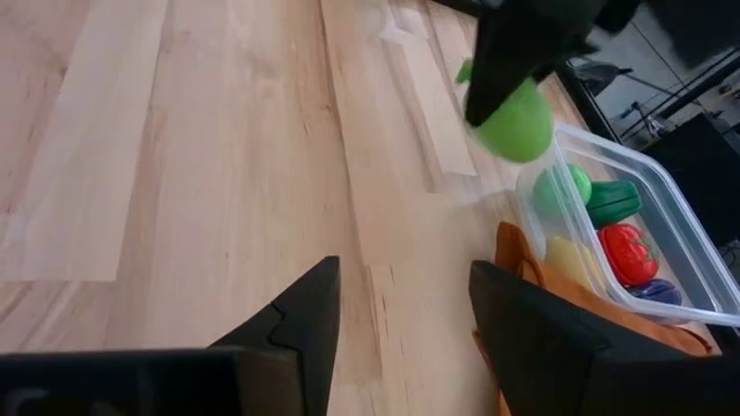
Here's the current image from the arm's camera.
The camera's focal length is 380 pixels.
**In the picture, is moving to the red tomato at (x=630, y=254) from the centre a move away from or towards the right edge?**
towards

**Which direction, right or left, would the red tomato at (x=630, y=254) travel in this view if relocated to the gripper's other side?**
left

